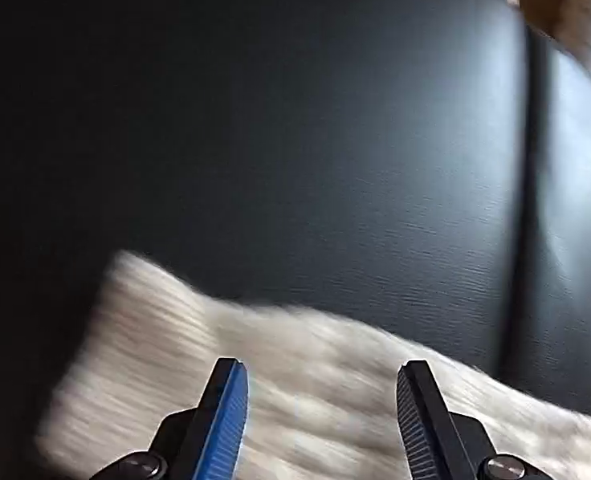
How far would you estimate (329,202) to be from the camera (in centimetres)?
21.7

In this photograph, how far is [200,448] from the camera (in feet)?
0.285

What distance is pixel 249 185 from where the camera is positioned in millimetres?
202

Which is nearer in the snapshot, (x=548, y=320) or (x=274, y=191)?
(x=274, y=191)

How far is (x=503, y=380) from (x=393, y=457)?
90 mm

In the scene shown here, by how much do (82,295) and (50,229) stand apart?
0.027 m

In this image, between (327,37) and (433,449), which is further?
(327,37)

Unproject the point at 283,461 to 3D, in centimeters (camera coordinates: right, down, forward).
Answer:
(-0.5, 7.8, 16.2)

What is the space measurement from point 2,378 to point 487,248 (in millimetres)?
234

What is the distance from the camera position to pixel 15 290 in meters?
0.150

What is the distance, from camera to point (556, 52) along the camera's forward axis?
0.371 meters

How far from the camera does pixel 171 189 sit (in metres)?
0.186

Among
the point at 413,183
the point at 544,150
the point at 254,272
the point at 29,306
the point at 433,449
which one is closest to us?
the point at 433,449

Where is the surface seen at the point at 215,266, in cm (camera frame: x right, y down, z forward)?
(-3.0, 1.0, 18.5)

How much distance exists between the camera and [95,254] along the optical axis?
166mm

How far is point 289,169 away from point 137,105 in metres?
0.070

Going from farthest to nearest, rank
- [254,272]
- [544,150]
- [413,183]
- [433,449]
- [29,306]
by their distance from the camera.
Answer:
1. [544,150]
2. [413,183]
3. [254,272]
4. [29,306]
5. [433,449]

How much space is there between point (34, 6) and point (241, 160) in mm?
121

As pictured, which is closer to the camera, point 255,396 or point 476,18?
point 255,396

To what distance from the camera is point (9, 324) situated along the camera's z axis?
0.476 feet

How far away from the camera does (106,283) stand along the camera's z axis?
16.4cm

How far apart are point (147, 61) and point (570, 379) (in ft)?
0.933

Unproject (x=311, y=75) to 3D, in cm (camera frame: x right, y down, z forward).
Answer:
(0.8, -8.2, 23.6)
